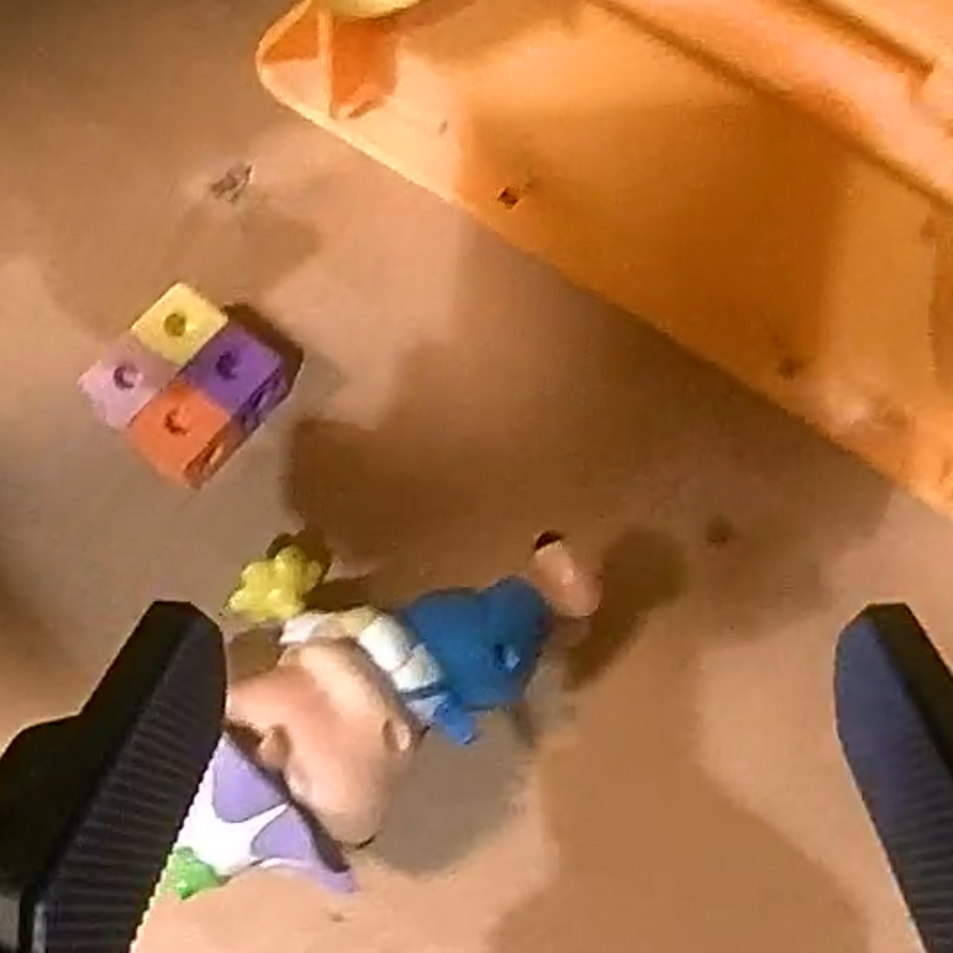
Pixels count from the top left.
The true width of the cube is 4.9 cm.
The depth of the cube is 28.7 cm.
